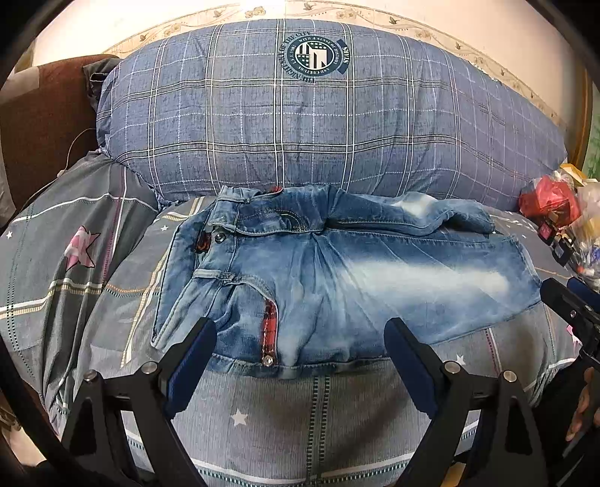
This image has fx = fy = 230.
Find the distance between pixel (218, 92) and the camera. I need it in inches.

15

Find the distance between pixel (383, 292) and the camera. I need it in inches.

10

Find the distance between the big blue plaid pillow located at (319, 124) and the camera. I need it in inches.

16

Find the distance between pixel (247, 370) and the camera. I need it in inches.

7

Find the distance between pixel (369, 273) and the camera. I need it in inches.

10

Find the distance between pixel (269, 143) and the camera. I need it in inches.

17

